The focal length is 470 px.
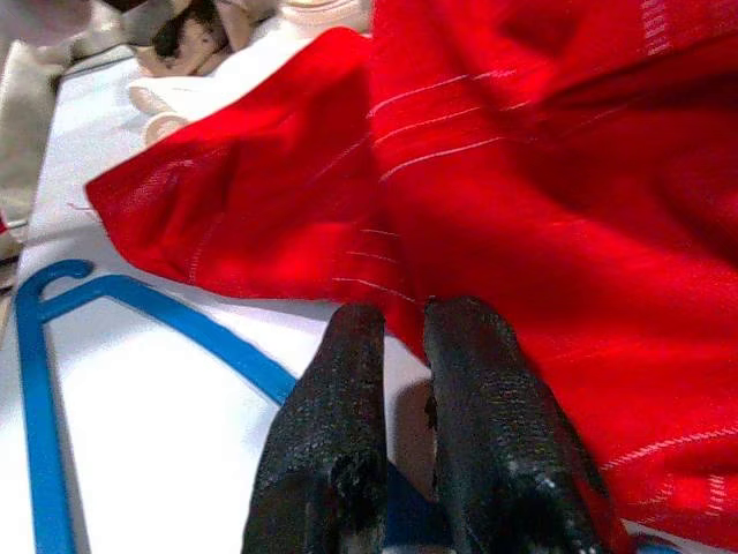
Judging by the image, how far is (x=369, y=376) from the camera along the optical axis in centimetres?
6.9

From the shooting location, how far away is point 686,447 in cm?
7.6

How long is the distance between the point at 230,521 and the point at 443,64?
0.117m

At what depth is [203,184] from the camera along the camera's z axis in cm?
16.6

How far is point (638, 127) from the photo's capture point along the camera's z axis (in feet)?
0.329

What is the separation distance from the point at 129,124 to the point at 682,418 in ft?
0.940

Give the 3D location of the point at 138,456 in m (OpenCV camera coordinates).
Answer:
(-0.058, 0.047, 0.116)

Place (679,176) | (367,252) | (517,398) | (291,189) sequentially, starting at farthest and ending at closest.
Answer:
(291,189), (367,252), (679,176), (517,398)

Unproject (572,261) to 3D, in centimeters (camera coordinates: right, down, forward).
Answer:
(4.2, -0.2, 9.3)

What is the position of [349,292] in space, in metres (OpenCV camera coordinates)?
(-0.004, 0.005, 0.123)

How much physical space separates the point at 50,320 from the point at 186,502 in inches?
3.60

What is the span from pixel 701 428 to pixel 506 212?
52 millimetres

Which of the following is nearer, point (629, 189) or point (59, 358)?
point (629, 189)

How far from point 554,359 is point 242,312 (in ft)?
0.310

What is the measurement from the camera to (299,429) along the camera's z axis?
62 mm

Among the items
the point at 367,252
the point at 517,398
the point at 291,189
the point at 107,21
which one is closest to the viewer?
the point at 517,398

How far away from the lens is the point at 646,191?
9.7 cm

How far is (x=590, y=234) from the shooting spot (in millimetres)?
94

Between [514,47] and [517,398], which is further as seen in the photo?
[514,47]

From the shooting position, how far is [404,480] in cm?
10.1

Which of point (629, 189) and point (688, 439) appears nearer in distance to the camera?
point (688, 439)

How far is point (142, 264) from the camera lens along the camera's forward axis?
0.160m

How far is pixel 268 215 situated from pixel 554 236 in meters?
0.090
